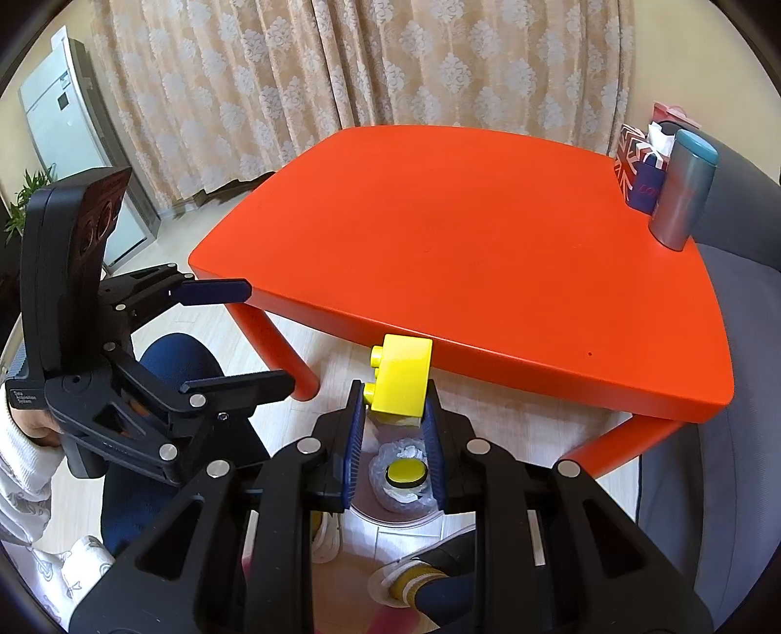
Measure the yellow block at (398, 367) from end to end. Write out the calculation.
Actual size ≈ 3.1 cm
Endpoints: (391, 414), (404, 336)
Apparent size = √((404 - 391)² + (414 - 336)²) = 79 px
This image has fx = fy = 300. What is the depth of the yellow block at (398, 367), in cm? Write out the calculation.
Distance = focal length × actual size / apparent size = 300 × 3.1 / 79 = 11.8 cm
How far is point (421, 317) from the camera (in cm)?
25.5
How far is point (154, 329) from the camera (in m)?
1.003
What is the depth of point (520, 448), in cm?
59.2
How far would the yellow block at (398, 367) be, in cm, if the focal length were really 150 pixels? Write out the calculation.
Distance = focal length × actual size / apparent size = 150 × 3.1 / 79 = 5.9 cm
